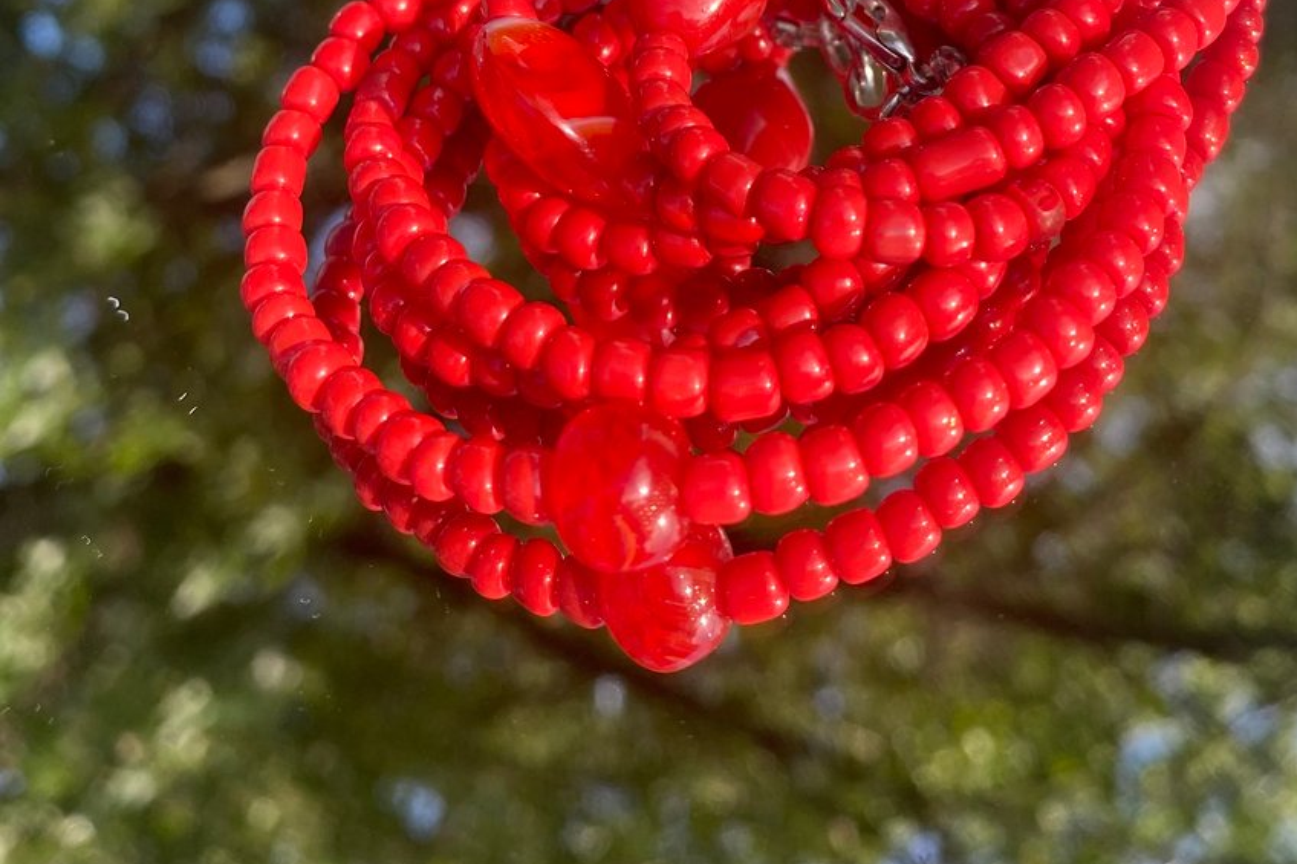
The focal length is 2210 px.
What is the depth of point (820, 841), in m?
0.149
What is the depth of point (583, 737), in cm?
15.1
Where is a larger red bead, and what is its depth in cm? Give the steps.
Location: (554, 106)
Edges: (485, 23), (618, 191)
Size in pixels = √((618 - 485)² + (191 - 23)²) = 214 px
Real size ≈ 1.3 cm
Distance from the camera = focal length × real size / size in pixels = 2210 × 1.3 / 214 = 13.4 cm
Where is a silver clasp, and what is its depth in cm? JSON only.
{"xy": [854, 31], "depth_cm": 15.1}
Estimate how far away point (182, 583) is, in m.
0.156
